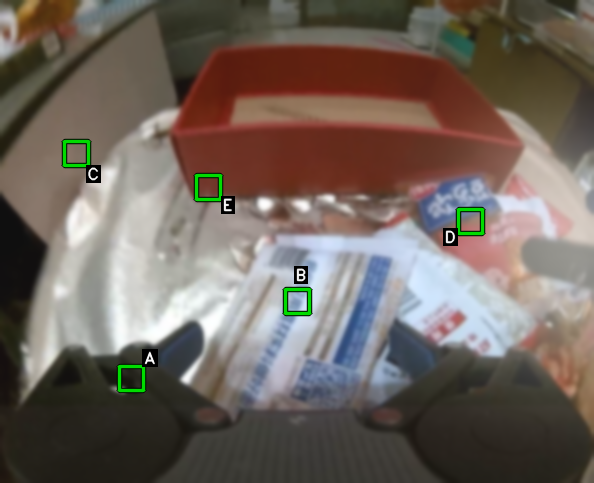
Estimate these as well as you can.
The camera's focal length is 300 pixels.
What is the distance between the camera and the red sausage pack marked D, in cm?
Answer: 18
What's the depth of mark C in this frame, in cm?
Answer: 26
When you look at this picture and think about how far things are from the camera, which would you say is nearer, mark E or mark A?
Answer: mark A
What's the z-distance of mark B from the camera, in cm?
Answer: 15
